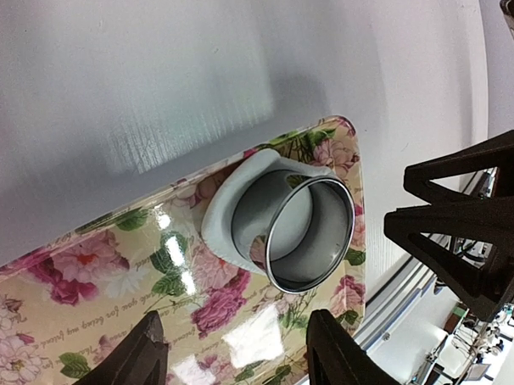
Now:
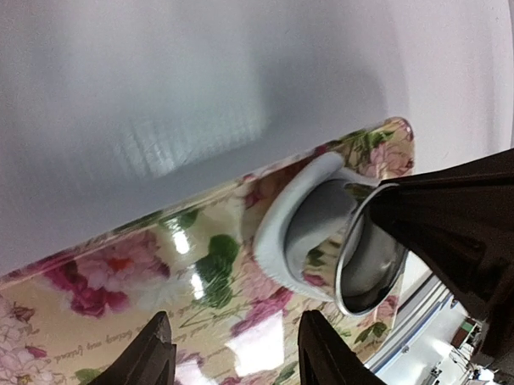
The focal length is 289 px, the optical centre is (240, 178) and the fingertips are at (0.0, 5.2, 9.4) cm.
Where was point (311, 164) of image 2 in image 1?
[244, 166]
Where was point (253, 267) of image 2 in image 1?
[203, 259]
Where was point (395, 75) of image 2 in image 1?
[337, 75]
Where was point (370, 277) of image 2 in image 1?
[323, 262]
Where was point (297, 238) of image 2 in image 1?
[242, 227]
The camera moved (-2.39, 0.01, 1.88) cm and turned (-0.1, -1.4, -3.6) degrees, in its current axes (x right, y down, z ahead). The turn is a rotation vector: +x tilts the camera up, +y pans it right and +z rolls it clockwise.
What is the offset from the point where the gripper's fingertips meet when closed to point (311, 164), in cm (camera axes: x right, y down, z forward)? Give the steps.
Same point in image 1: (244, 166)
Lens distortion: small
Without the rotation = (244, 166) rotated by (0.1, 1.4, 3.6) degrees = (252, 166)
Shift in x = 252 - 311 = -59 px
Pixels from centre = 252 - 240 = 12 px
Depth = (focal length × move right - pixels from centre × move ahead) / shift = (289 × (-2.39) - 12 × 1.88) / (-59) = (-690.71 - 22.56) / (-59) = -713.27 / (-59) = 12.1 cm
Right of the camera = (x - centre x) × depth / focal length = (311 - 240) × 12.1 / 289 = 3.0 cm
Down from the camera = (y - centre y) × depth / focal length = (164 - 178) × 12.1 / 289 = -0.6 cm
Offset = (right, down, depth) - fingertips = (3.0, -0.6, 12.1) - (0.0, 5.2, 9.4) = (3.0, -5.8, 2.7) cm
Between the fingers? no
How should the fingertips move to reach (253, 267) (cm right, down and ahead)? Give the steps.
Same point in image 1: (203, 259)
Lens distortion: small
Without the rotation = (203, 259) rotated by (0.1, 1.4, 3.6) degrees = (205, 256)
Shift in x = 205 - 253 = -48 px
Pixels from centre = 205 - 240 = -35 px
Depth = (focal length × move right - pixels from centre × move ahead) / shift = (289 × (-2.39) - (-35) × 1.88) / (-48) = (-690.71 - (-65.8)) / (-48) = -624.91 / (-48) = 13.0 cm
Right of the camera ≈ 0.6 cm
Down from the camera ≈ 4.2 cm
Offset = (right, down, depth) - fingertips = (0.6, 4.2, 13.0) - (0.0, 5.2, 9.4) = (0.6, -1.0, 3.6) cm
Between the fingers? no
